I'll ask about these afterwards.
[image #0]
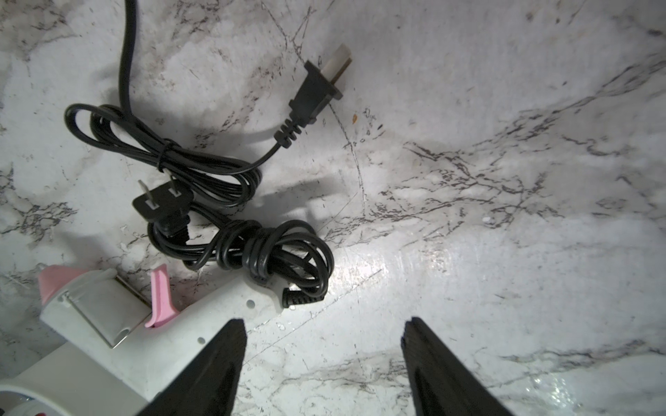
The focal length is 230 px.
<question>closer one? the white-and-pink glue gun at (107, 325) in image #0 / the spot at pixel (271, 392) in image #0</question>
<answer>white-and-pink glue gun at (107, 325) in image #0</answer>
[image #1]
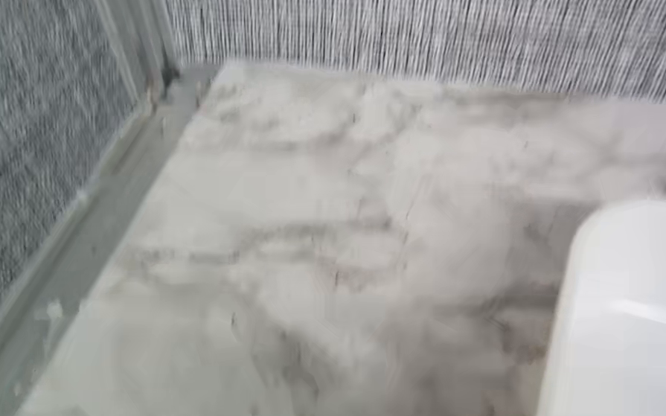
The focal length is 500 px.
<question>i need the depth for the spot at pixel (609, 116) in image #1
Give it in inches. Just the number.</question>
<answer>15.4</answer>
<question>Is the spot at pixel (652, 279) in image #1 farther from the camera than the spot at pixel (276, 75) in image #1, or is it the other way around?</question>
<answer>spot at pixel (276, 75) in image #1</answer>
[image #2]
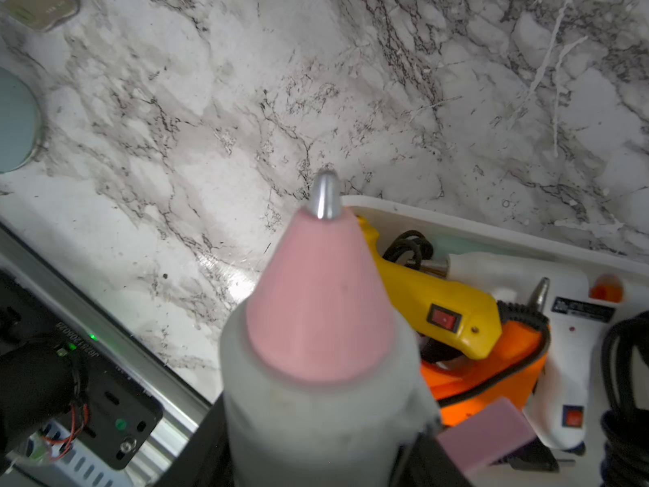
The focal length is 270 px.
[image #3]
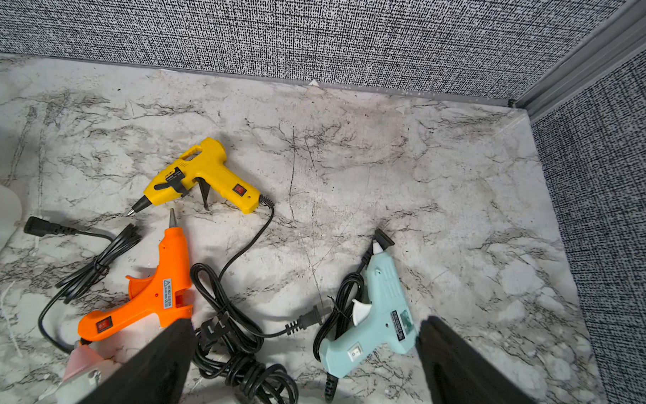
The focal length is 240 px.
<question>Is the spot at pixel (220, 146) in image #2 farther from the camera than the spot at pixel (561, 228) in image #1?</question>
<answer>No.</answer>
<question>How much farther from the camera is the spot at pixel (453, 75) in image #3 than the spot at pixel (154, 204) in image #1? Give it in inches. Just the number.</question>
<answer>3.2</answer>
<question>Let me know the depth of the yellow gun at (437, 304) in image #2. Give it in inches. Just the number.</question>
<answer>6.1</answer>
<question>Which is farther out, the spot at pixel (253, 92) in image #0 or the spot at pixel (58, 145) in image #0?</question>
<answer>spot at pixel (58, 145) in image #0</answer>
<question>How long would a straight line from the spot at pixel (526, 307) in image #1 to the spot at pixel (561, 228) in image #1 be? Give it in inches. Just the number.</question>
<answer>2.6</answer>
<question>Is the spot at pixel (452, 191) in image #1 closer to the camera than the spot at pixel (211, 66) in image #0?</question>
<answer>No.</answer>
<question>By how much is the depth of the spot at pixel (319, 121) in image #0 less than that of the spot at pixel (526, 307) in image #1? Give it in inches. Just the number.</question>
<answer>5.4</answer>
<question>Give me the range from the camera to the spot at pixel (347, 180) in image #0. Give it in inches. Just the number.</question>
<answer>5.7</answer>
